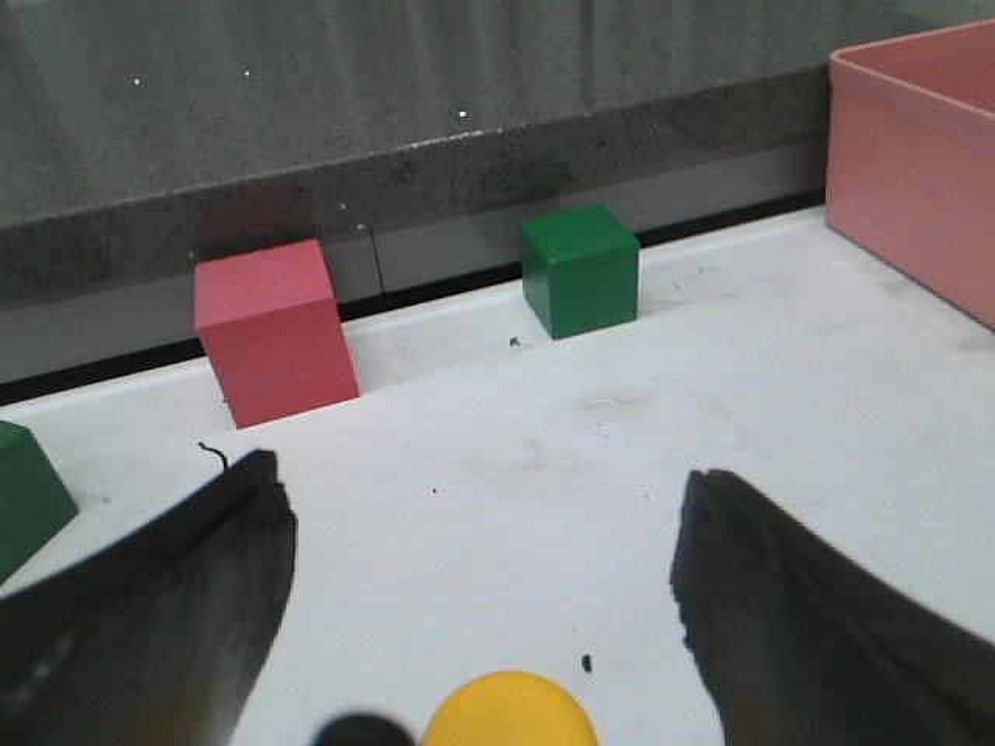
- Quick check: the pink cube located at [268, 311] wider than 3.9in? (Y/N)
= N
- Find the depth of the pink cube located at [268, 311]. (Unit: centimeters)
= 33.2
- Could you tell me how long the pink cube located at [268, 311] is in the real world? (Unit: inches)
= 3.2
